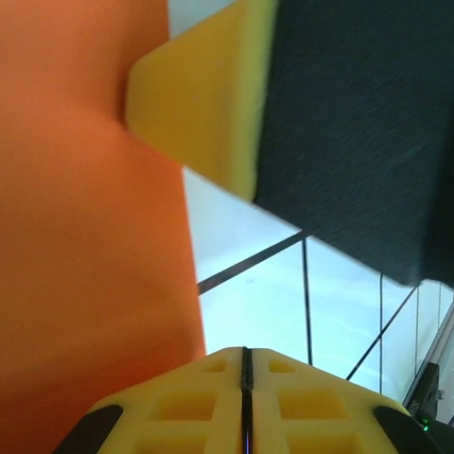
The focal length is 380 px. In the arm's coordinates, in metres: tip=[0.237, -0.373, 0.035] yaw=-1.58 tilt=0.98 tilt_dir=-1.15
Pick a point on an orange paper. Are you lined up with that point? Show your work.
Orange paper: pixel (55, 246)
Spot straight below the gripper: (175, 340)
Gap right in the image ≈ -0.033 m
Gap up in the image ≈ 0.032 m
Image right, in the arm's axes = (cos(yaw), sin(yaw)) = (cos(-1.58), sin(-1.58)) = (-0.009, -1.000)
Image up, in the arm's axes = (-sin(yaw), cos(yaw)) = (1.000, -0.009)
Move = gap right × image right + gap up × image up = -0.033 × (-0.009, -1.000) + 0.032 × (1.000, -0.009) = (0.032, 0.033) m
New position = tip + move = (0.237, -0.373) + (0.032, 0.033) = (0.269, -0.340) m
Distance to move = √(0.032² + 0.033²) = 0.046 m
Lined up (within 0.02 m)? 0.046 ≥ 0.02, so no
